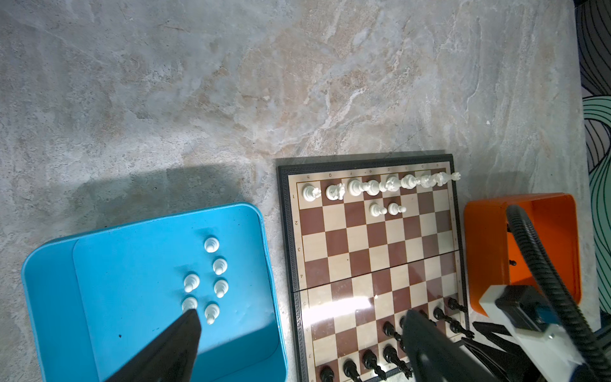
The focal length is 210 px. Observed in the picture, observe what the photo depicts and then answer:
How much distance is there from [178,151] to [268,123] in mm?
110

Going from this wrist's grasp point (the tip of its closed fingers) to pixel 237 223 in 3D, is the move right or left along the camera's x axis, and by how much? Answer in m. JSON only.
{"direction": "left", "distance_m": 0.075}

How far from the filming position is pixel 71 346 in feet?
0.625

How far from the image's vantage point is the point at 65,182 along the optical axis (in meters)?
0.214

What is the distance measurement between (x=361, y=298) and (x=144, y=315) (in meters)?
0.258

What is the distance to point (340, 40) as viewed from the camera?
308mm

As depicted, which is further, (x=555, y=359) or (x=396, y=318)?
(x=396, y=318)

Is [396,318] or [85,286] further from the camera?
[396,318]

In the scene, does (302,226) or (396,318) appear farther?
(396,318)

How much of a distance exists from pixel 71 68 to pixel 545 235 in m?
0.750

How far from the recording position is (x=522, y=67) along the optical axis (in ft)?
1.395

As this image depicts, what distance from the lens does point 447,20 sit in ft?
1.209

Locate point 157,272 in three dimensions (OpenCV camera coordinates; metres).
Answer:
(-0.156, 0.077, 0.234)

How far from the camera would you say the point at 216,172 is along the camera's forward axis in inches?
10.07

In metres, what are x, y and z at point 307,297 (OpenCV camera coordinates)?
(0.008, 0.118, 0.269)

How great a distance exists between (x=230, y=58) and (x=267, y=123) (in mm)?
83

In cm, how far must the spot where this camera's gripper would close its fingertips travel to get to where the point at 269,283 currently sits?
18.6

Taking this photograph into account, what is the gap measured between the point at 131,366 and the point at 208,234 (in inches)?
7.67

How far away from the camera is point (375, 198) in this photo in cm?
30.2

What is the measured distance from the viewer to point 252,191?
0.878 feet

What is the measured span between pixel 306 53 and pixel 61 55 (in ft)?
0.862

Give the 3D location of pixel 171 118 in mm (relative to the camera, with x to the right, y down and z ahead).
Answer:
(-147, -83, 243)

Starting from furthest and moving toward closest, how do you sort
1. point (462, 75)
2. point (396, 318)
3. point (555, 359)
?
1. point (462, 75)
2. point (396, 318)
3. point (555, 359)

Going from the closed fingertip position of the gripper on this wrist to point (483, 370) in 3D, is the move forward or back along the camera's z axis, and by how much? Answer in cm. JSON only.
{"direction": "back", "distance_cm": 3.1}

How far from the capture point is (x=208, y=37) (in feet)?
0.839

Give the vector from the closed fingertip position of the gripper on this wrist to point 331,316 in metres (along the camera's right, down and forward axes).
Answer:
(0.040, 0.094, 0.185)

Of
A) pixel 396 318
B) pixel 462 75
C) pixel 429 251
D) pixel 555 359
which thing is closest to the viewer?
pixel 555 359
